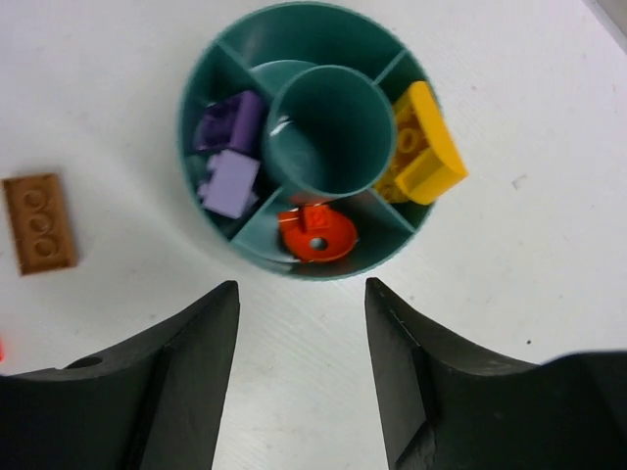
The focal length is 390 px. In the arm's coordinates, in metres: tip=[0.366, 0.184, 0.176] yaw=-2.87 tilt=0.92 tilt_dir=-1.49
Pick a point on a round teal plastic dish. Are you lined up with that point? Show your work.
Round teal plastic dish: at (275, 53)
Where the gripper would land if lowered straight down: (278, 277)
Offset right in the picture ≈ 0.004 m
Offset up in the picture ≈ 0.141 m
Picture right, in the arm's axes = (cos(yaw), sin(yaw)) = (cos(-2.87), sin(-2.87)) = (-0.963, -0.268)
Picture up, in the arm's axes = (-sin(yaw), cos(yaw)) = (0.268, -0.963)
Move = offset right × picture right + offset up × picture up = 0.004 × (-0.963, -0.268) + 0.141 × (0.268, -0.963) = (0.034, -0.137) m
New position = tip + move = (0.366, 0.184) + (0.034, -0.137) = (0.400, 0.047) m
Distance to move = √(0.034² + (-0.137)²) = 0.141 m
Lined up (within 0.02 m)? 0.141 ≥ 0.02, so no
